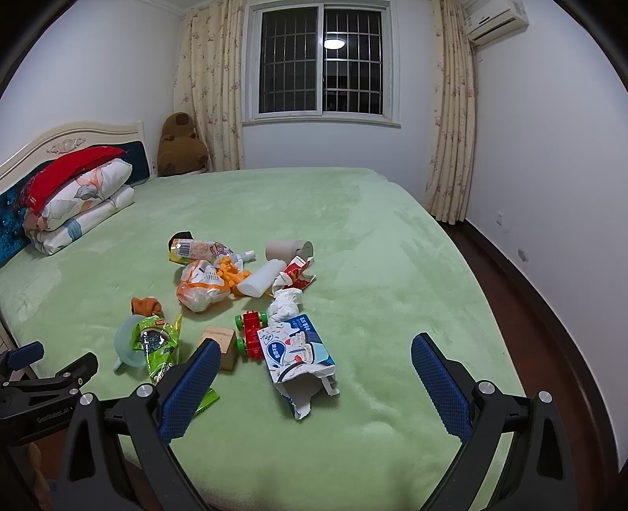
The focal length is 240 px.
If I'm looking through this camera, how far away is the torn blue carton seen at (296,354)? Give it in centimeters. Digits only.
20.1
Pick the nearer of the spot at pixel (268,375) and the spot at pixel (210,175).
spot at pixel (268,375)
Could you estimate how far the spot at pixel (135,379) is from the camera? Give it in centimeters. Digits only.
20.8
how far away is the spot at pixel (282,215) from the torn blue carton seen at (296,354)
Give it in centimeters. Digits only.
55.2
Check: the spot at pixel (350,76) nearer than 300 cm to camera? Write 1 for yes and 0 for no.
1
